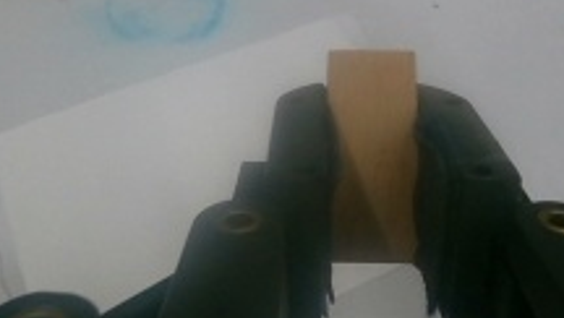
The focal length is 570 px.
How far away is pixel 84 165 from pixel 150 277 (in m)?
0.048

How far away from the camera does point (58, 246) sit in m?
0.195

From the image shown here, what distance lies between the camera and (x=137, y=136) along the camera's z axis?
0.211m

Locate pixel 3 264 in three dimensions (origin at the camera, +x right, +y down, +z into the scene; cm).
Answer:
(-8.9, 3.4, 19.2)

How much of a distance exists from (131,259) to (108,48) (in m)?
0.086

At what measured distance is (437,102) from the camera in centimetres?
9.7

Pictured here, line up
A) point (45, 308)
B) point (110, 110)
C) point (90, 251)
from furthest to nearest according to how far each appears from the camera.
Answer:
point (110, 110) → point (90, 251) → point (45, 308)

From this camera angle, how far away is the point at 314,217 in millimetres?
79

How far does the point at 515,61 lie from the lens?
0.751 feet

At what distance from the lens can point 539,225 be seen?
0.231ft

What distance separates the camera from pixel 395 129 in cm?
9.6

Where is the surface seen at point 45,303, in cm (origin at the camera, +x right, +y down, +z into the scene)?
(-2.6, 1.6, 6.6)

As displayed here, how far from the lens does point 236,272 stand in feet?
0.216

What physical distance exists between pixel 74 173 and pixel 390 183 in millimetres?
142

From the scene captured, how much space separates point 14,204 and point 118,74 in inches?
2.34

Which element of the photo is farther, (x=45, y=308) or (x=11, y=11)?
(x=11, y=11)

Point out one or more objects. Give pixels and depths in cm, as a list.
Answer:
- small tan wooden block (372, 147): 9.6 cm
- paper (150, 170): 20.6 cm
